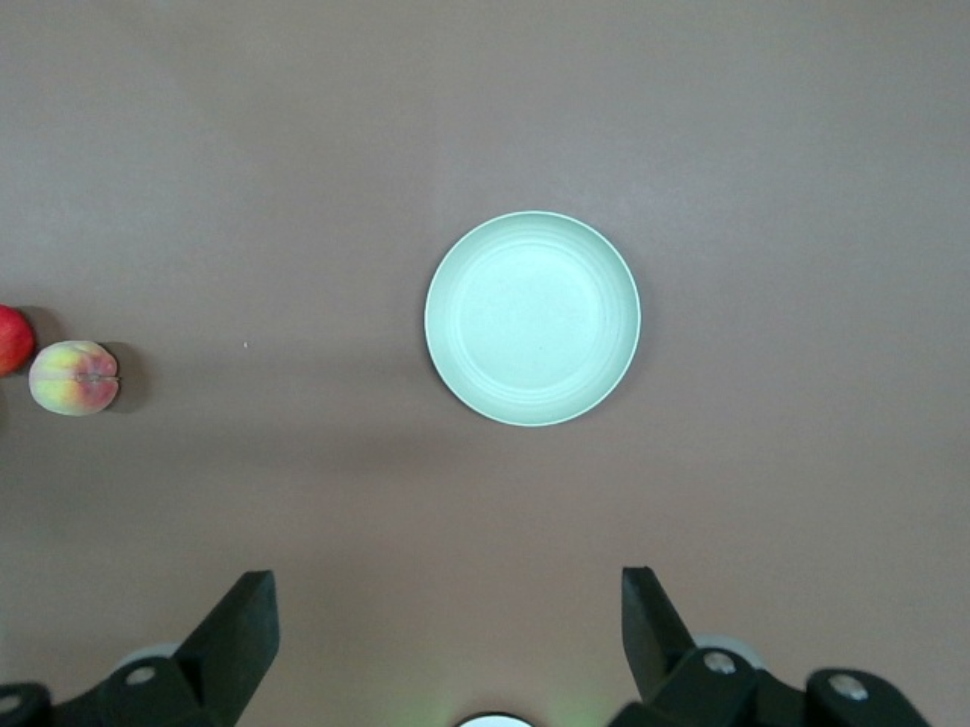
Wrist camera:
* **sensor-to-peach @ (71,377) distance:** 23 inches
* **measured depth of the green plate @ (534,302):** 24 inches
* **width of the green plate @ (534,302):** 9 inches
